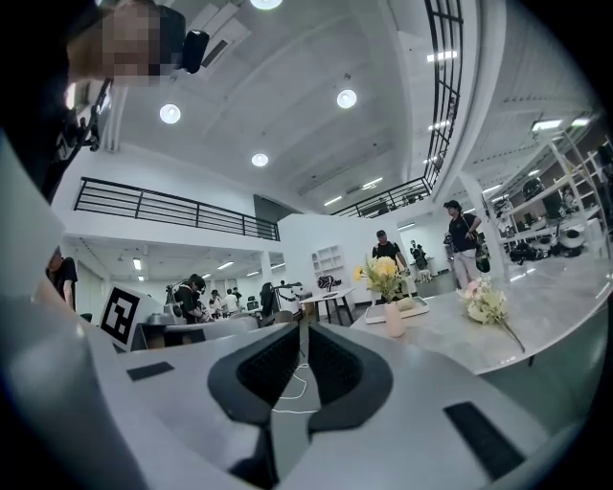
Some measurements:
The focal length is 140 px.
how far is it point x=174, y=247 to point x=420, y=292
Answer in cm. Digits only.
613.3
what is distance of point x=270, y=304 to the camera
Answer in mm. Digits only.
2304
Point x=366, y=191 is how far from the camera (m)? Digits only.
8.053
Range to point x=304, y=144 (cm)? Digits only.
466.6
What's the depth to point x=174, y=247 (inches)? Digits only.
106.4
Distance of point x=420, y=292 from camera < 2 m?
nope
